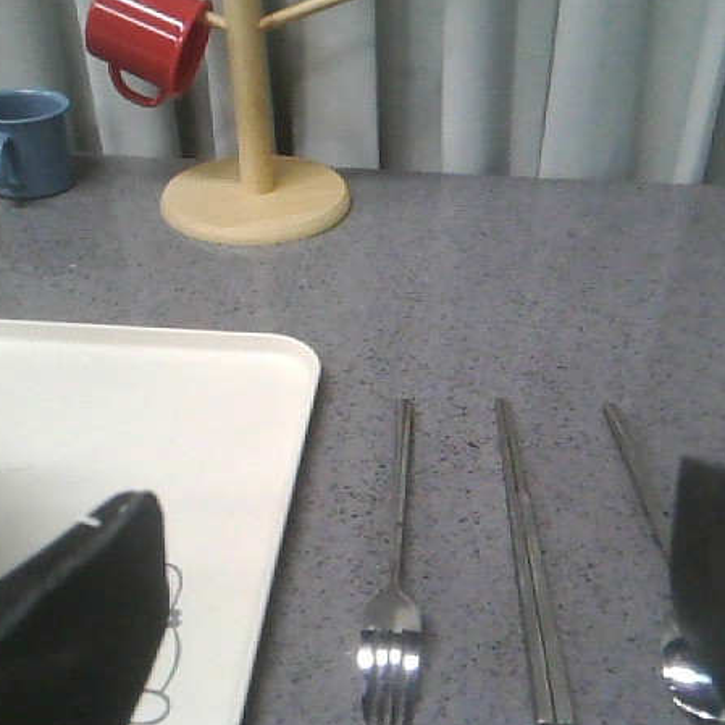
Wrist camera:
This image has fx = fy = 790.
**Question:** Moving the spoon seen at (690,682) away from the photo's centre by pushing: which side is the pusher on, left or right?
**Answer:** Left

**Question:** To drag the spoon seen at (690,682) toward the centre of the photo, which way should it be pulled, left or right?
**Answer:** Left

